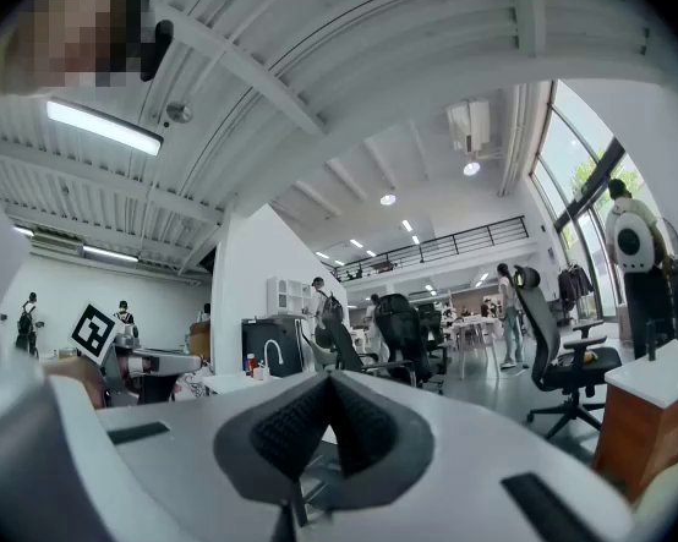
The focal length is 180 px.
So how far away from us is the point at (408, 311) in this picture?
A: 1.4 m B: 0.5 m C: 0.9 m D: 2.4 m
A: 1.4 m
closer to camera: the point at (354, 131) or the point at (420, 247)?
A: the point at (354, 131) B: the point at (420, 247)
A: the point at (354, 131)
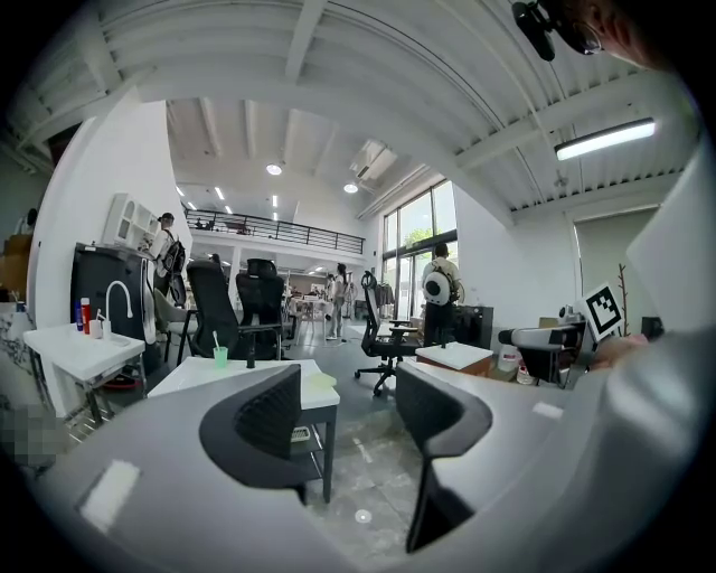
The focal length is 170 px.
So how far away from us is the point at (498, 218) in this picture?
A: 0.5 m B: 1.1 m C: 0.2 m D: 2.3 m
D: 2.3 m
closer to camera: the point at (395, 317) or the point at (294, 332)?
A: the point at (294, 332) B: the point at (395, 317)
A: the point at (294, 332)
